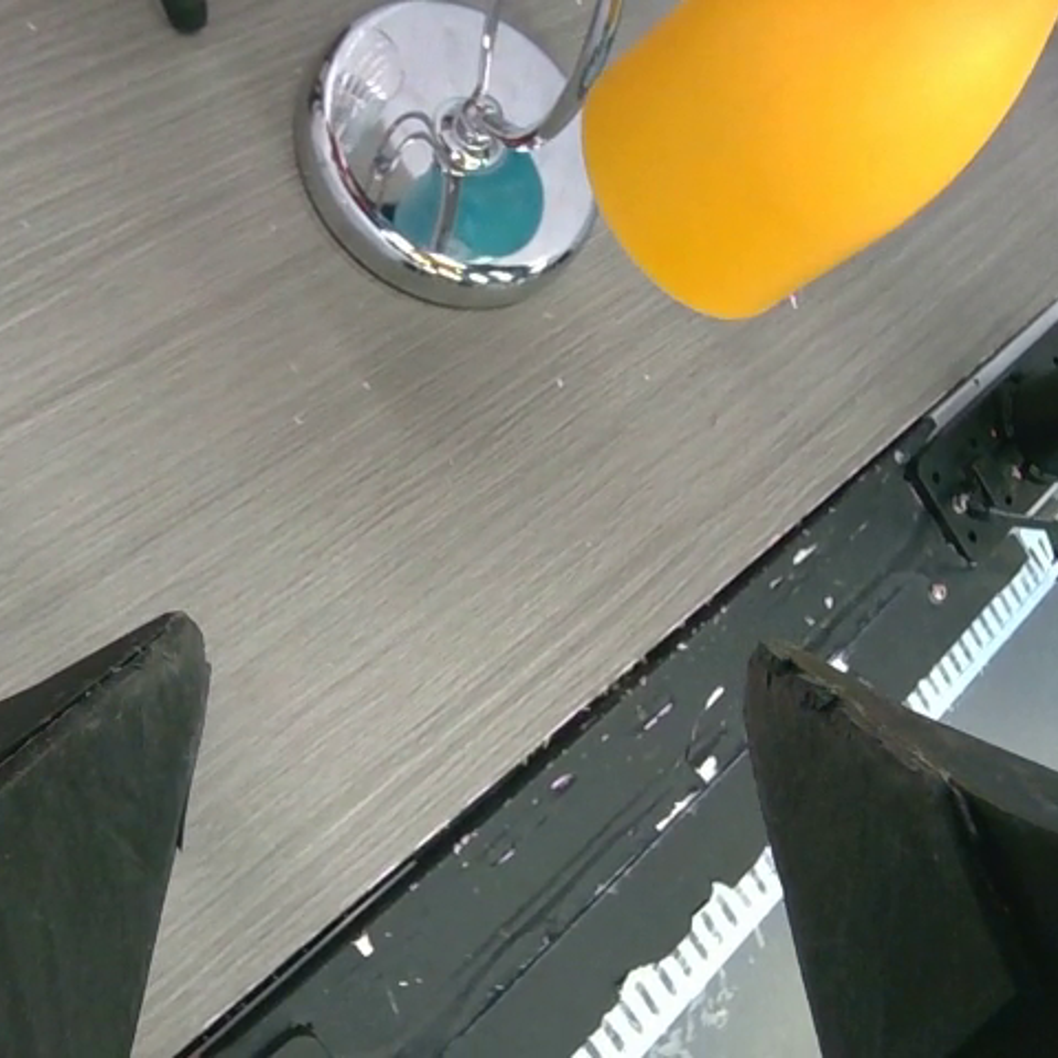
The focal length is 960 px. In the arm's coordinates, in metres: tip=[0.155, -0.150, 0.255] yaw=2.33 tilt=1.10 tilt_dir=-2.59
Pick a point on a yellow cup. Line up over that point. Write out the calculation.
Yellow cup: pixel (787, 120)
Going straight down, the gripper lands at: (239, 687)
Error right in the picture ~ 0.078 m
Error up in the picture ~ 0.120 m
Picture right, in the arm's axes = (cos(yaw), sin(yaw)) = (cos(2.33), sin(2.33)) = (-0.688, 0.725)
Picture up, in the arm's axes = (-sin(yaw), cos(yaw)) = (-0.725, -0.688)
Move = error right * picture right + error up * picture up = 0.078 * (-0.688, 0.725) + 0.120 * (-0.725, -0.688) = (-0.141, -0.026) m
Goal = tip + move = (0.155, -0.150) + (-0.141, -0.026) = (0.014, -0.176) m
Distance to move = sqrt((-0.141)**2 + (-0.026)**2) = 0.143 m
Lined up before moving (within 0.02 m)? 0.143 >= 0.02, so no
